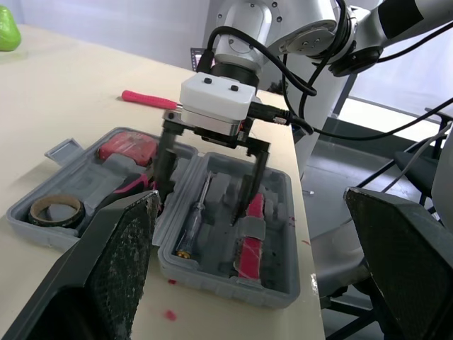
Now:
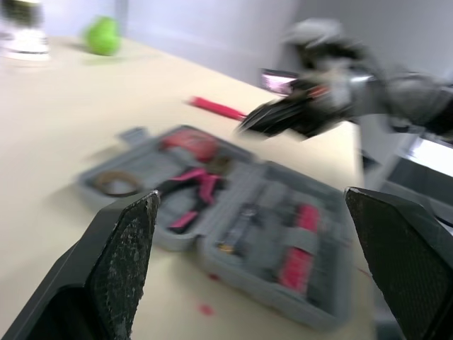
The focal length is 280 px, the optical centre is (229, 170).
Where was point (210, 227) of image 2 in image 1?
[162, 235]
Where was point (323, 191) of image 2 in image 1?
[264, 174]
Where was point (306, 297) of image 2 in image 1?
[262, 281]
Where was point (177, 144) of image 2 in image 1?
[113, 151]
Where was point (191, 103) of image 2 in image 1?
[121, 100]
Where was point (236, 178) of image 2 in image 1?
[180, 178]
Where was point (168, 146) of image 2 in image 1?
[104, 156]
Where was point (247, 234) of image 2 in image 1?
[200, 233]
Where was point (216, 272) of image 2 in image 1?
[177, 278]
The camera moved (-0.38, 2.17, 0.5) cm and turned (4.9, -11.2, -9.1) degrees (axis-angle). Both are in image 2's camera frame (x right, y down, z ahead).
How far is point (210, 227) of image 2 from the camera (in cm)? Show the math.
Same point in image 1: (162, 235)
Lens distortion: small
Without the rotation = (162, 235) rotated by (-4.9, 11.2, 9.1) degrees = (206, 251)
Shift in y = 251 - 227 = 24 px
Pixels from centre = 251 - 170 = 81 px
Depth = (focal length * move down - pixels from centre * move ahead) / shift = (280 * 2.17 - 81 * 0.5) / 24 = (607.6 - 40.5) / 24 = 567.1 / 24 = 23.6 cm
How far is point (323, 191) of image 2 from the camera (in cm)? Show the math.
Same point in image 1: (264, 174)
Lens distortion: small
Without the rotation = (264, 174) rotated by (-4.9, 11.2, 9.1) degrees = (319, 209)
Shift in y = 209 - 191 = 18 px
Pixels from centre = 209 - 170 = 39 px
Depth = (focal length * move down - pixels from centre * move ahead) / shift = (280 * 2.17 - 39 * 0.5) / 18 = (607.6 - 19.5) / 18 = 588.1 / 18 = 32.7 cm
